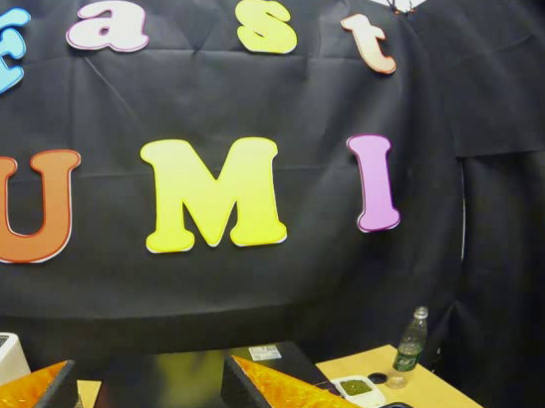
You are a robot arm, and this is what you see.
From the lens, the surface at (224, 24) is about 75.1 cm away.
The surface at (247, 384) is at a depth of 11.1 cm.
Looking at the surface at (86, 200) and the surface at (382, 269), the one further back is the surface at (382, 269).
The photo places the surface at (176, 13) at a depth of 70.6 cm.
